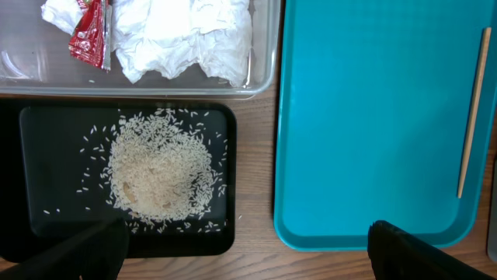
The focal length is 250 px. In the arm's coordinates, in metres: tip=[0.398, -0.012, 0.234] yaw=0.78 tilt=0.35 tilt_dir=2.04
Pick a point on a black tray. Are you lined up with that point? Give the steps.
Black tray: pixel (57, 121)
Going straight down, the gripper lands at: (228, 143)
Error right in the picture: about -0.207 m
Error up in the picture: about 0.026 m
Picture right, in the arm's axes = (cos(yaw), sin(yaw)) = (cos(0.78), sin(0.78)) = (0.711, 0.703)
Picture up, in the arm's axes = (-sin(yaw), cos(yaw)) = (-0.703, 0.711)
Move = error right * picture right + error up * picture up = -0.207 * (0.711, 0.703) + 0.026 * (-0.703, 0.711) = (-0.165, -0.127) m
Goal = tip + move = (0.398, -0.012) + (-0.165, -0.127) = (0.233, -0.139) m
Distance to move = sqrt((-0.165)^2 + (-0.127)^2) = 0.208 m
Lined up (within 0.02 m)? 0.208 >= 0.02, so no
